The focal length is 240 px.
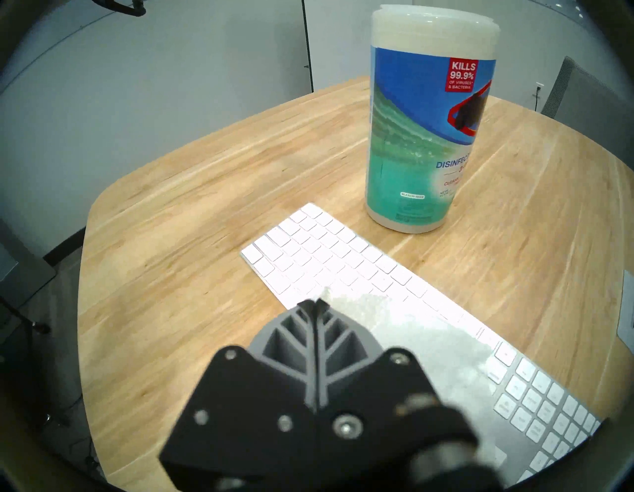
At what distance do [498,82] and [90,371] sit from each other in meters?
2.82

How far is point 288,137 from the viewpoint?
18.69 inches

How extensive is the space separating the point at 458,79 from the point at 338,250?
186mm

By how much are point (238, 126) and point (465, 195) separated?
49.1 cm

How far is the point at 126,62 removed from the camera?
1083mm

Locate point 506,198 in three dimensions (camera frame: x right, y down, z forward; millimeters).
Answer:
(273, -59, 308)

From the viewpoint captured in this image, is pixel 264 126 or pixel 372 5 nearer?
pixel 264 126

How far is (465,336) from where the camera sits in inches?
7.44

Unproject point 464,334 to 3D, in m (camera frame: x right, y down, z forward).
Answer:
(0.130, 0.081, 0.190)

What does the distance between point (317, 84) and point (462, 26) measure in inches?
73.49

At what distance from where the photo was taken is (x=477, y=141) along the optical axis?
41.2 centimetres

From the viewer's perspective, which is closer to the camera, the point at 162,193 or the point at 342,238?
the point at 342,238

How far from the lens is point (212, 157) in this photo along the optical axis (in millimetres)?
457

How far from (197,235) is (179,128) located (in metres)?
1.59

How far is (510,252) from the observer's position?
0.25m

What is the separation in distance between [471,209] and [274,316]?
279 mm

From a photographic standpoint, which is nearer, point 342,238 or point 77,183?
point 342,238

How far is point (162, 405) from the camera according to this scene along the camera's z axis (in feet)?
0.59

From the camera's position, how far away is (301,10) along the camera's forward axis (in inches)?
59.18

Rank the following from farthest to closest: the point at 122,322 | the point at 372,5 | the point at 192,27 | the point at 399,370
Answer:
the point at 372,5, the point at 192,27, the point at 122,322, the point at 399,370

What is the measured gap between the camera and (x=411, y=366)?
0.222ft

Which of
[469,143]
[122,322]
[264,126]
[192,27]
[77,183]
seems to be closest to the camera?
[469,143]

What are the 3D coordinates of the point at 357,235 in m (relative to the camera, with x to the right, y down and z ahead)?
(0.050, -0.005, 0.277)
